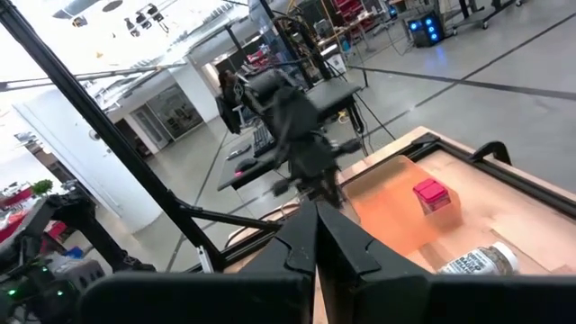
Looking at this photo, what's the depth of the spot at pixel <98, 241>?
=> Approximately 0.810 m.
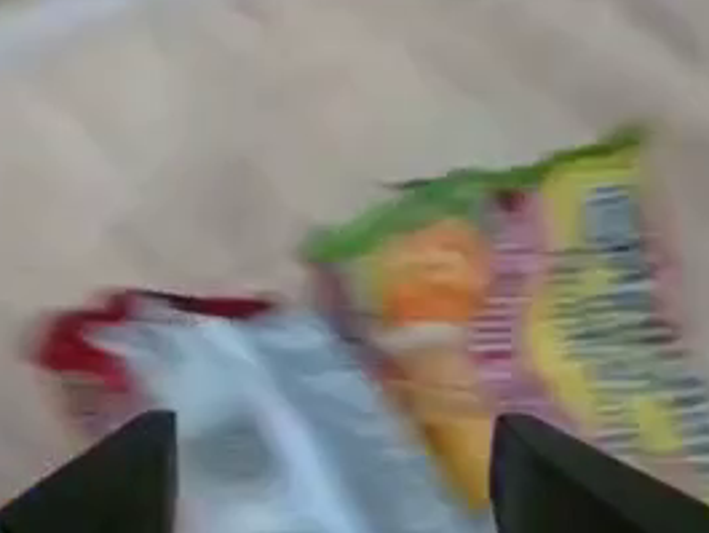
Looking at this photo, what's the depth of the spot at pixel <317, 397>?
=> Approximately 0.253 m.
